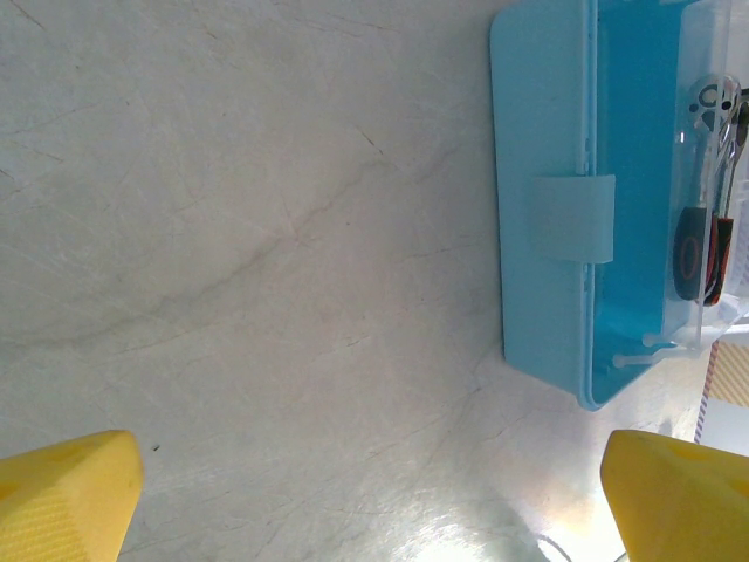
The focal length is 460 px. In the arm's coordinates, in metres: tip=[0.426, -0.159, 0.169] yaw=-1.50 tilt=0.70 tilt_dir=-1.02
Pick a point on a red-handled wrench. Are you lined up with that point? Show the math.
Red-handled wrench: at (721, 252)
Going straight down, the gripper lands at: (178, 322)
Gap right in the picture ~ 0.352 m
Gap up in the picture ~ 0.016 m
Picture right, in the arm's axes = (cos(yaw), sin(yaw)) = (cos(-1.50), sin(-1.50)) = (0.071, -0.997)
Picture up, in the arm's axes = (-sin(yaw), cos(yaw)) = (0.997, 0.071)
Move = gap right * picture right + gap up * picture up = 0.352 * (0.071, -0.997) + 0.016 * (0.997, 0.071) = (0.041, -0.350) m
New position = tip + move = (0.426, -0.159) + (0.041, -0.350) = (0.467, -0.509) m
Length of the move = sqrt(0.041**2 + (-0.350)**2) = 0.352 m
Lined up (within 0.02 m)? 0.352 >= 0.02, so no
